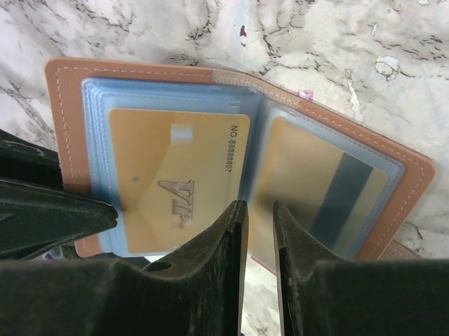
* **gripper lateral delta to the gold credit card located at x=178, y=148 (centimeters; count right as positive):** -3.4
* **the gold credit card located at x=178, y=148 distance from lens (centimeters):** 13.0
